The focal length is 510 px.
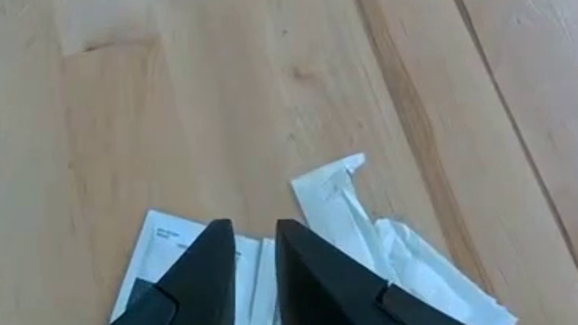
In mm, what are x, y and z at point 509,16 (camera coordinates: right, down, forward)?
(95, -64, 238)

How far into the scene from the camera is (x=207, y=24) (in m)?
0.224

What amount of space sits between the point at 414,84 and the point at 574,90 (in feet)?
0.216

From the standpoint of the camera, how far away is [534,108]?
0.740 ft

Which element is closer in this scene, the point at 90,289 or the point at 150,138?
the point at 90,289

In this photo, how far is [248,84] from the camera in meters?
0.217

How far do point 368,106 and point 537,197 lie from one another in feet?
0.241

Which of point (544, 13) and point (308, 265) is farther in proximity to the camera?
point (544, 13)

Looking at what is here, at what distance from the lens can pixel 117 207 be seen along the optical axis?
0.195 metres

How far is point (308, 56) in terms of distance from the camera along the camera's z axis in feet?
0.733

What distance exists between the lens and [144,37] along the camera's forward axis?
219 mm

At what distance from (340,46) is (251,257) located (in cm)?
9.8

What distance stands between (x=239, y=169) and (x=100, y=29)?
0.089 m

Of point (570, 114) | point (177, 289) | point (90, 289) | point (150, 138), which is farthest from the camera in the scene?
point (570, 114)

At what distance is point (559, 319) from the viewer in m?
0.200

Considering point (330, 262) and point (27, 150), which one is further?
point (27, 150)

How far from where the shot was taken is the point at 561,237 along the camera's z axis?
0.688 feet

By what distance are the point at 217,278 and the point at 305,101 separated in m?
0.148

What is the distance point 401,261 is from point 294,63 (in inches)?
3.58

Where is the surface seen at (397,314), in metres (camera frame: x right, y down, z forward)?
(0.014, 0.020, 0.068)

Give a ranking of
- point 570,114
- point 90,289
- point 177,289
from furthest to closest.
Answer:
point 570,114, point 90,289, point 177,289

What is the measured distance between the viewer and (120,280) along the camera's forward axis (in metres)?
0.187

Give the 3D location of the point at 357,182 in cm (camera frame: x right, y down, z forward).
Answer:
(2.6, 0.8, 20.9)
